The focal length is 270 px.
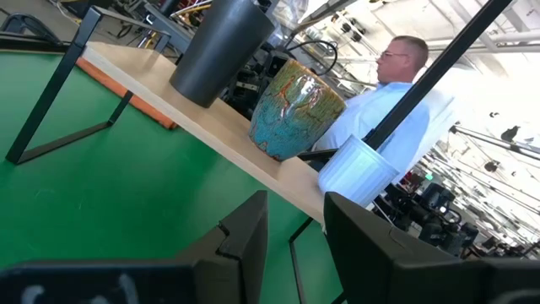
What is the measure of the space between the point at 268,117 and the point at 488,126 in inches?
162.02

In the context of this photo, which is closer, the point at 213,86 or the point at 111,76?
the point at 111,76

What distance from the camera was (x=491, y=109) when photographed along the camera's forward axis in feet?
10.969

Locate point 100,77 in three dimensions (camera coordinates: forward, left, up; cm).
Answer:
(64.8, 41.1, 18.6)

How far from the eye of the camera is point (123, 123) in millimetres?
562

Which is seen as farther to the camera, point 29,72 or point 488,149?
point 488,149

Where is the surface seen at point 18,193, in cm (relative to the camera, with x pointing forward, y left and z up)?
(30.3, 28.4, -4.3)

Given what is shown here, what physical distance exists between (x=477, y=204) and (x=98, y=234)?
4.492 metres

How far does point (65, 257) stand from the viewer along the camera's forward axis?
0.279 meters

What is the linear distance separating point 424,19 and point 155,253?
453.6 centimetres

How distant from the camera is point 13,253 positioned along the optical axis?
256 mm

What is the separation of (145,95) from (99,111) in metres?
0.324

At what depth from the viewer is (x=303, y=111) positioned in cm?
35.4

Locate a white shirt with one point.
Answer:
[368,111]

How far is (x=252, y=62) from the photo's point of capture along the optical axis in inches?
21.48

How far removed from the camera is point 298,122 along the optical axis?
0.360 meters

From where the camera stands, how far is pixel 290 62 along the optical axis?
0.373 m

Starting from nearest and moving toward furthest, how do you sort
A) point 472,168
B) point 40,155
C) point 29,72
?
point 40,155 → point 29,72 → point 472,168
